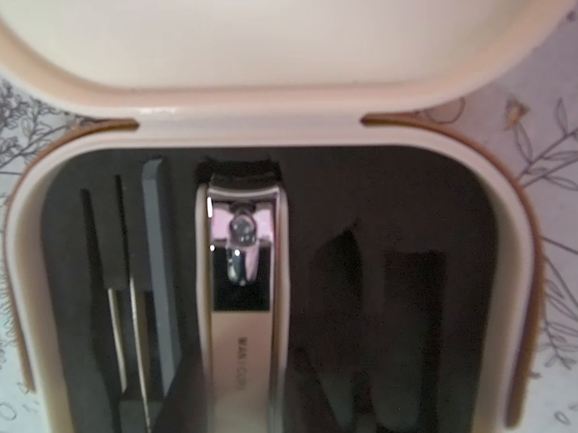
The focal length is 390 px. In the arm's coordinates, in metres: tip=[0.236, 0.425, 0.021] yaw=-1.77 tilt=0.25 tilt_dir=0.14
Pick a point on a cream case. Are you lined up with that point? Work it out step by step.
Cream case: pixel (508, 274)
Going straight down, the gripper lands at: (246, 380)
Gap right in the picture: about 0.061 m
Gap up in the picture: about 0.027 m
Picture right, in the arm's axes = (cos(yaw), sin(yaw)) = (cos(-1.77), sin(-1.77)) = (-0.198, -0.980)
Picture up, in the arm's axes = (-sin(yaw), cos(yaw)) = (0.980, -0.198)
Move = gap right * picture right + gap up * picture up = 0.061 * (-0.198, -0.980) + 0.027 * (0.980, -0.198) = (0.014, -0.065) m
Target = tip + move = (0.236, 0.425) + (0.014, -0.065) = (0.250, 0.360) m
Length of the move = sqrt(0.014^2 + (-0.065)^2) = 0.066 m
Lined up (within 0.02 m)? 0.066 >= 0.02, so no
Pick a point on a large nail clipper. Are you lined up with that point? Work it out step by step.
Large nail clipper: pixel (245, 297)
Going straight down, the gripper lands at: (246, 380)
Gap right in the picture: about 0.001 m
Gap up in the picture: about 0.023 m
Picture right, in the arm's axes = (cos(yaw), sin(yaw)) = (cos(-1.77), sin(-1.77)) = (-0.198, -0.980)
Picture up, in the arm's axes = (-sin(yaw), cos(yaw)) = (0.980, -0.198)
Move = gap right * picture right + gap up * picture up = 0.001 * (-0.198, -0.980) + 0.023 * (0.980, -0.198) = (0.022, -0.006) m
Target = tip + move = (0.236, 0.425) + (0.022, -0.006) = (0.258, 0.419) m
Length of the move = sqrt(0.022^2 + (-0.006)^2) = 0.023 m
Lined up (within 0.02 m)? 0.023 >= 0.02, so no
